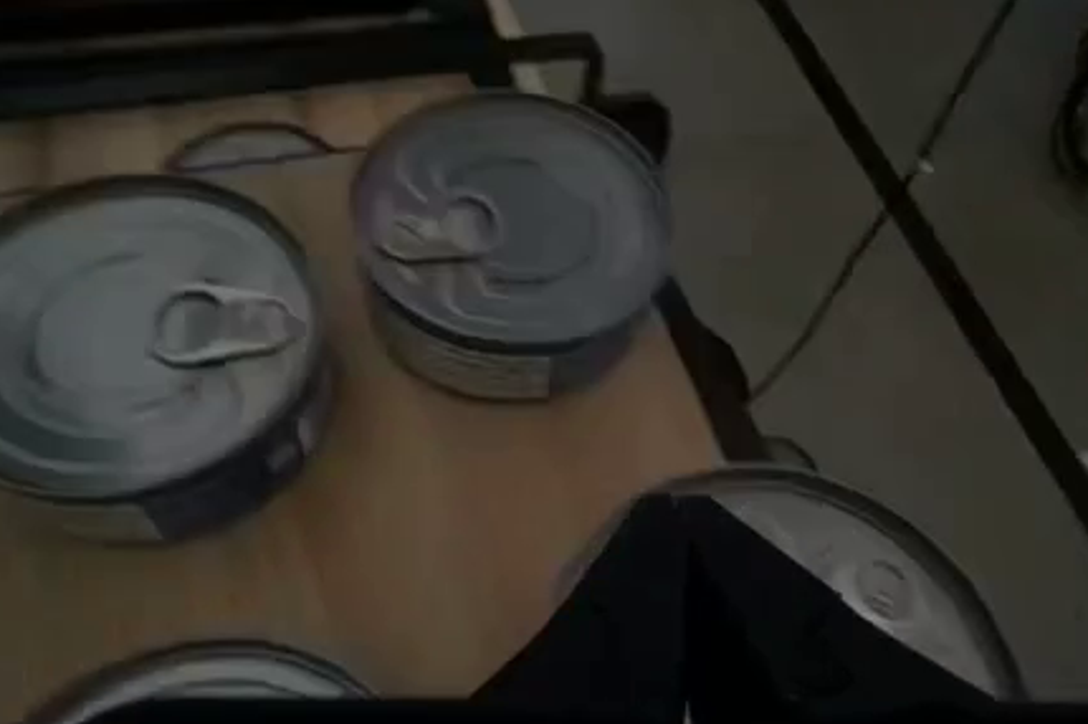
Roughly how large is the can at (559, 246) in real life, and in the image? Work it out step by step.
Actual size ≈ 7.7 cm
Opposite edges: (360, 246), (669, 246)
Size in pixels = 669 - 360 = 309 px
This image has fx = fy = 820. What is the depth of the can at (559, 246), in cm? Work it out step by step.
Distance = focal length · actual size / size in pixels = 820 · 7.7 / 309 = 20.4 cm
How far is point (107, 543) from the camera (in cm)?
18.6
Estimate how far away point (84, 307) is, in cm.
18.2
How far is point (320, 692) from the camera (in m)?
0.152
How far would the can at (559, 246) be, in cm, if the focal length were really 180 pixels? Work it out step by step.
Distance = focal length · actual size / size in pixels = 180 · 7.7 / 309 = 4.5 cm
